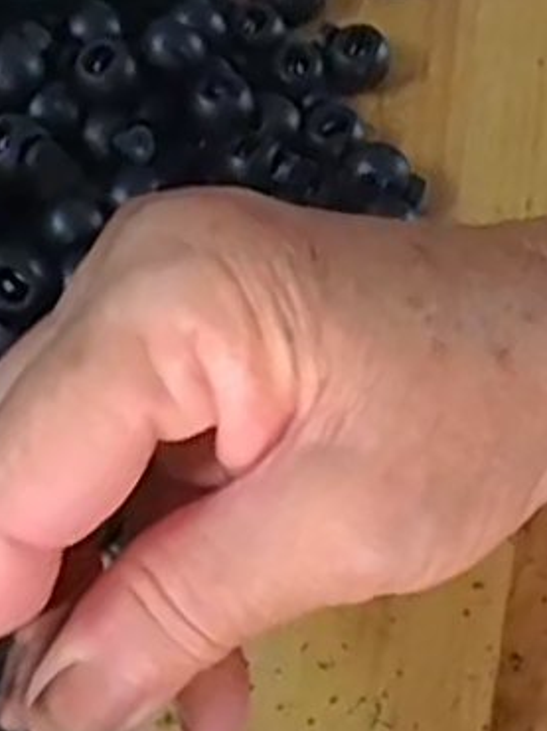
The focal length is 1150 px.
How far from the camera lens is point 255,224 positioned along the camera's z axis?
0.535ft

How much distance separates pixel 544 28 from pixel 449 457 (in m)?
0.188

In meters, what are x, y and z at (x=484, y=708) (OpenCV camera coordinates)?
(0.048, 0.077, 0.252)

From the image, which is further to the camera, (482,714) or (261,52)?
(261,52)

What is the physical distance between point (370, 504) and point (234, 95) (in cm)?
15.7

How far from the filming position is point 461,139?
305 mm

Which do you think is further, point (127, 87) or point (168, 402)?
point (127, 87)

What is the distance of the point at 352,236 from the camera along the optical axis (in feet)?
0.547

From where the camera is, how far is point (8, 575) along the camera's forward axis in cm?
16.3

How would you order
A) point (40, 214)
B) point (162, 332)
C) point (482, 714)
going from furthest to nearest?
point (40, 214) → point (482, 714) → point (162, 332)

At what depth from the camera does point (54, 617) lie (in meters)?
0.179

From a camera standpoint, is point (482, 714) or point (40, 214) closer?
point (482, 714)

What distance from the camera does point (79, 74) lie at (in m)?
0.284

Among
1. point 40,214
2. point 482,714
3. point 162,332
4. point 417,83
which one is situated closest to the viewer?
point 162,332

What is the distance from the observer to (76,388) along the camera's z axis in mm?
160

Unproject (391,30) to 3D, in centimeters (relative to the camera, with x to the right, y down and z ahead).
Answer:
(3.2, -8.8, 31.7)

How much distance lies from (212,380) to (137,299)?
0.015 m

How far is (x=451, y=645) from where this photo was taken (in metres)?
0.258

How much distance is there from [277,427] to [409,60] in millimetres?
173

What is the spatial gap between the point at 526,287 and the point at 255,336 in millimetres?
42

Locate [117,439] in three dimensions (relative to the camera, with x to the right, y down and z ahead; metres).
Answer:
(-0.021, 0.010, 0.161)

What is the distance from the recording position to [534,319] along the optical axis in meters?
0.167

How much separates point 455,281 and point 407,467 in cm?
2.8
